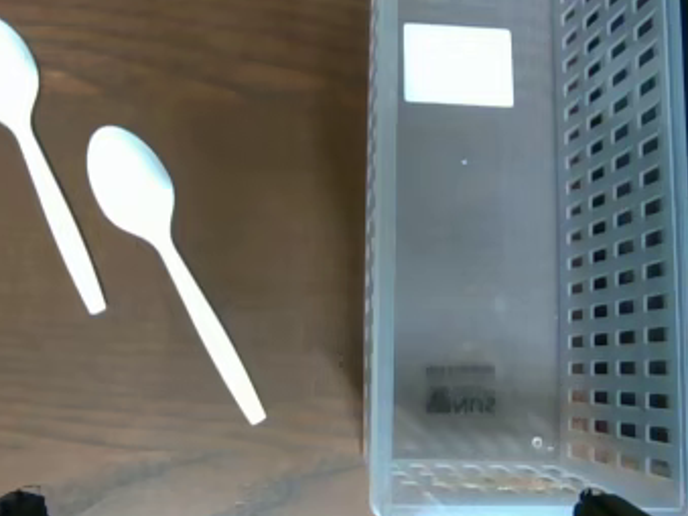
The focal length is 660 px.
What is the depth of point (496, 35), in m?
0.363
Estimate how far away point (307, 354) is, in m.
0.334
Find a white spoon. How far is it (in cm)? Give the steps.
Location: (126, 171)
Edges: (103, 129), (249, 422)
Size in the image = sqrt((249 - 103)^2 + (422 - 129)^2) = 327 px
Real size ≈ 16.6 cm
Distance from the camera = focal length * real size / size in the image = 660 * 16.6 / 327 = 33.5 cm
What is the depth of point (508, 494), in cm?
27.1
